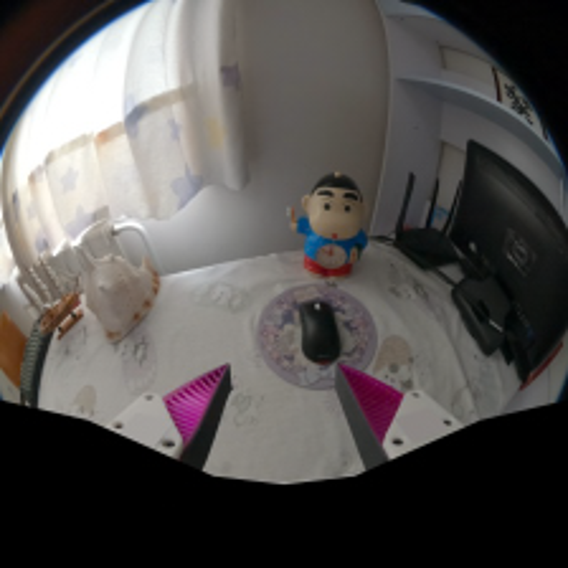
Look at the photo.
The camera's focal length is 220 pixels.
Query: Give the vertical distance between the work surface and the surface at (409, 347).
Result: 0.0 cm
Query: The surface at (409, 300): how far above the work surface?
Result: 0.0 cm
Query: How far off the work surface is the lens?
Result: 35.8 cm
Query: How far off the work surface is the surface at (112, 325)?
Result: 4.1 cm
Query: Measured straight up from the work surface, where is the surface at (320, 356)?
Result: 2.0 cm
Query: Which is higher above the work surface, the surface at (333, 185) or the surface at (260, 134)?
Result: the surface at (260, 134)
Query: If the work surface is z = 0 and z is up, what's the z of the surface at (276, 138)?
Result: 24.5 cm
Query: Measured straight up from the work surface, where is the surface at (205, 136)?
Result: 27.9 cm
